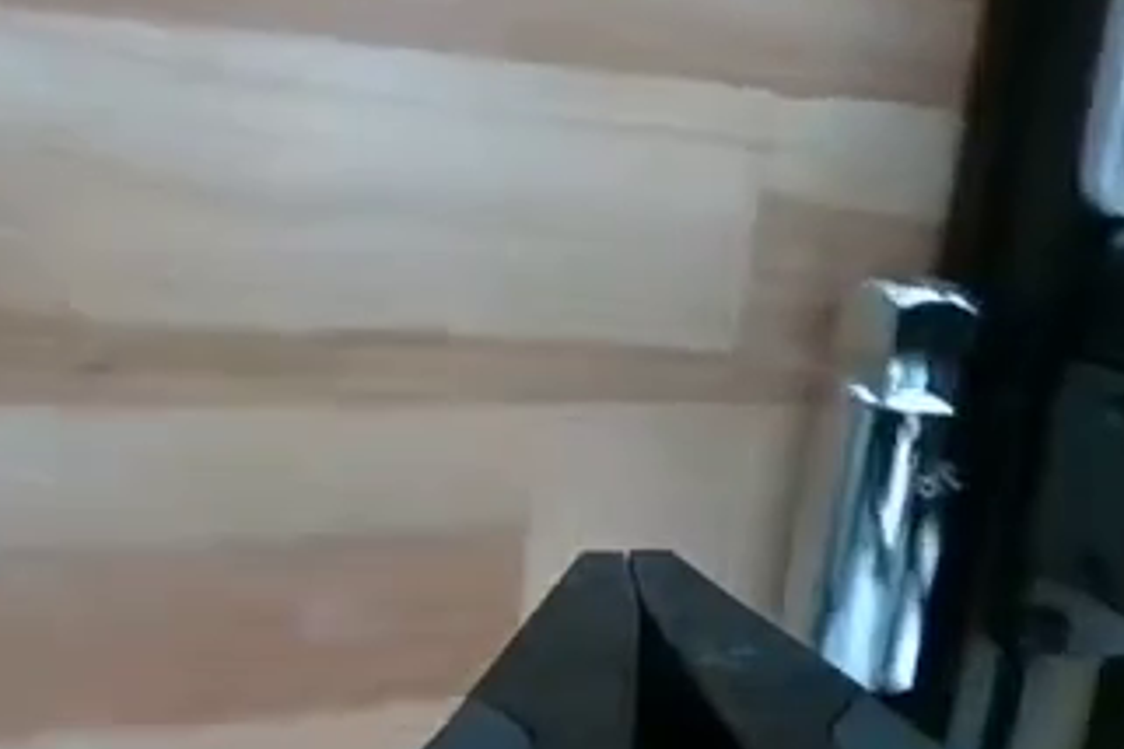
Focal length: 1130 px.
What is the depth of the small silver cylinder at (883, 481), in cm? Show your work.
Physical span ~ 2.0 cm
Opposite edges: (811, 467), (948, 495)
Apparent span = sqrt((948 - 811)**2 + (495 - 467)**2) = 140 px
Depth = focal length * physical span / apparent span = 1130 * 2.0 / 140 = 16.1 cm
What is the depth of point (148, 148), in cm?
12.8
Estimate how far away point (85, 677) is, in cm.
14.3
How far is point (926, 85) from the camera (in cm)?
16.3
